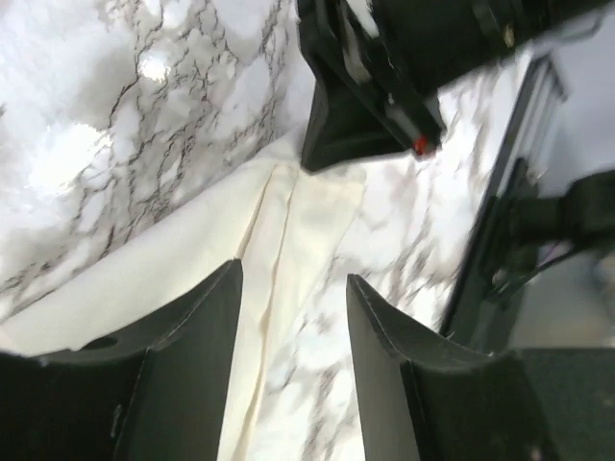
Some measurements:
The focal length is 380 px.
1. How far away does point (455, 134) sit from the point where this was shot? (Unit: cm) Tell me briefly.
From where the picture was taken, point (455, 134) is about 42.9 cm away.
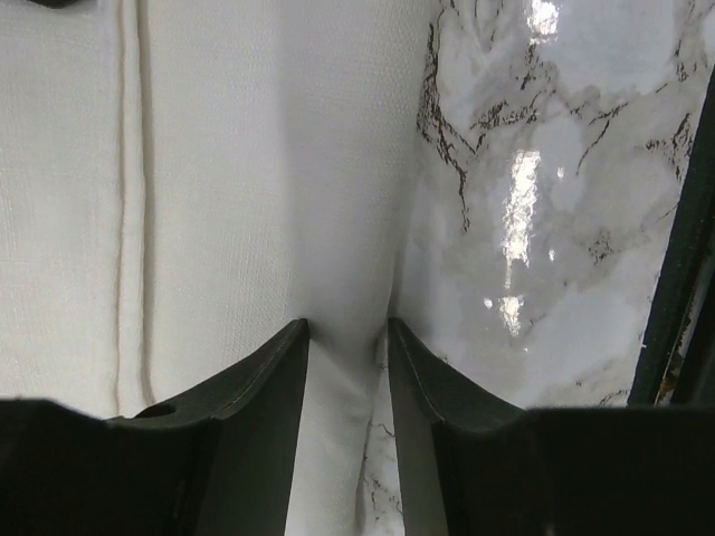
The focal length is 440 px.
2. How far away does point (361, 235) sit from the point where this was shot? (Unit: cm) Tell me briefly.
From where the picture was taken, point (361, 235) is about 13.9 cm away.
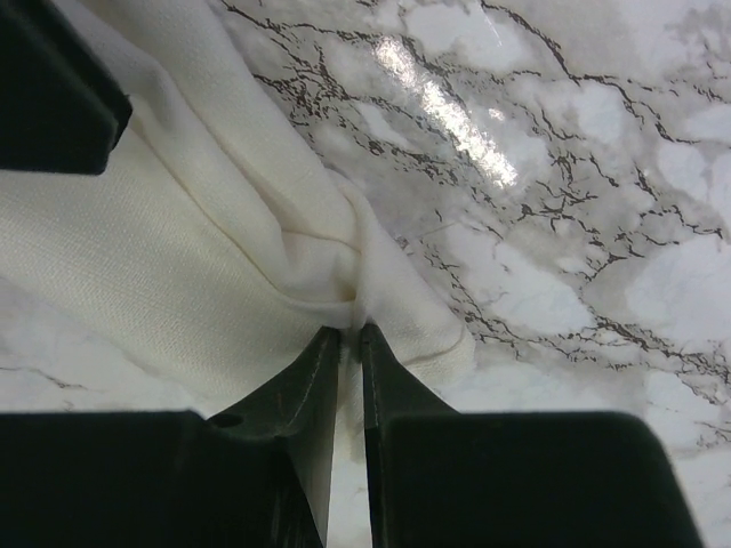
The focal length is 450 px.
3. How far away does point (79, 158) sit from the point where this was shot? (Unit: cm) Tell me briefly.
From where the picture was taken, point (79, 158) is about 7.8 cm away.
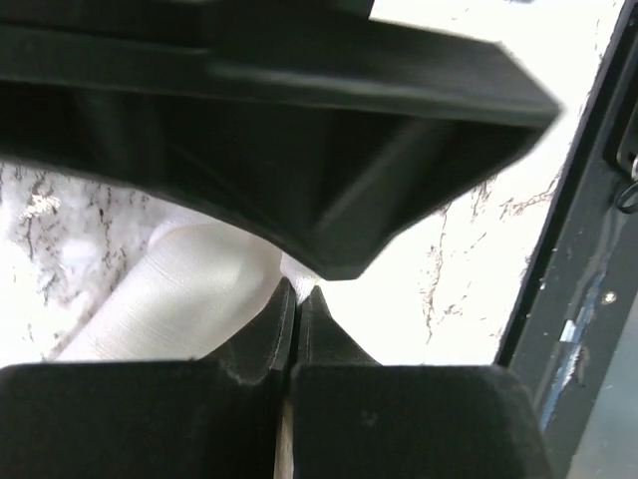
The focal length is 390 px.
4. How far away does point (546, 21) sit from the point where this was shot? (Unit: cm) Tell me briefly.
From where the picture was taken, point (546, 21) is about 21.3 cm away.
